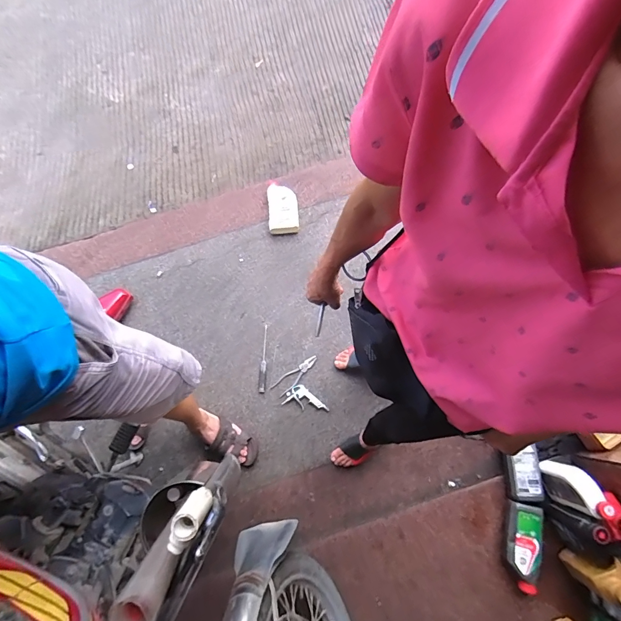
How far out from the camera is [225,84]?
197.9 centimetres

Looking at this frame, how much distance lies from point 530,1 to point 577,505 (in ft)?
4.253

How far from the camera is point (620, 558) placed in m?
0.967

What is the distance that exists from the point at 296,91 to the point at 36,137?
1.385 meters

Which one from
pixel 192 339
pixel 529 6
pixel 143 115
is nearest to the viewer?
pixel 529 6

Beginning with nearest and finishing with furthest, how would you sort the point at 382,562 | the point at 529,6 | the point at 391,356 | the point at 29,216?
the point at 529,6
the point at 391,356
the point at 382,562
the point at 29,216

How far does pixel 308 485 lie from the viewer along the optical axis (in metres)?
1.215

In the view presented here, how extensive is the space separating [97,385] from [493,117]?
60.0 centimetres

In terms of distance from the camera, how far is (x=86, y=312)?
0.545 m

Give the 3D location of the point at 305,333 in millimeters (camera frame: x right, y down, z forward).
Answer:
(-18, 89, 1375)

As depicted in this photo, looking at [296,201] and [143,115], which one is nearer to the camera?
[296,201]

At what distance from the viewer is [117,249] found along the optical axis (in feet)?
4.971

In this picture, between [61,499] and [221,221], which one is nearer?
[61,499]

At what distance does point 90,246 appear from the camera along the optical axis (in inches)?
60.04

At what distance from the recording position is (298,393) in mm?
1297

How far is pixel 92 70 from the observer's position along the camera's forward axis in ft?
6.573

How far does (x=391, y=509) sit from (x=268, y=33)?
8.098 feet

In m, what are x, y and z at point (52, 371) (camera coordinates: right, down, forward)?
(-0.338, 0.080, 0.471)

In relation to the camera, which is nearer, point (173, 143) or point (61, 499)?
point (61, 499)

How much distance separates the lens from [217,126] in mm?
1860

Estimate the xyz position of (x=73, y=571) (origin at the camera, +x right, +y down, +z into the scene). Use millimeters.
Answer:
(-470, 518, 713)

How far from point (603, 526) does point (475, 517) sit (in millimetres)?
342

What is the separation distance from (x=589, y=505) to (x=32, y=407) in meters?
1.319
